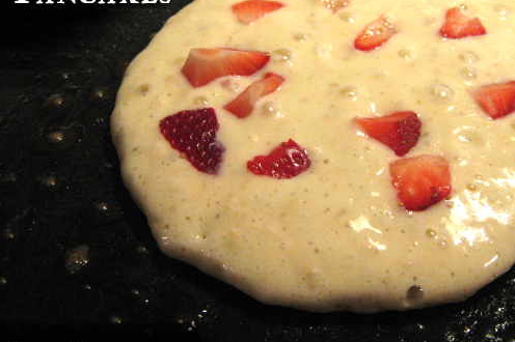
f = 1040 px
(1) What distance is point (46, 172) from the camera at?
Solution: The camera is 282 millimeters from point (46, 172).
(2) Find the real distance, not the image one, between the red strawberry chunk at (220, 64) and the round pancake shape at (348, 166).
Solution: I get 48 millimeters.
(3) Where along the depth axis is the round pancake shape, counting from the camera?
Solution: The round pancake shape sits about 263 millimeters away.
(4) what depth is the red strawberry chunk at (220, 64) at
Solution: Depth: 283 millimeters.
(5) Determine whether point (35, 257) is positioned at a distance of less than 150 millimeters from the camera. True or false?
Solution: False.
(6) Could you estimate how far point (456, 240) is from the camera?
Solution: 254 millimeters, roughly.
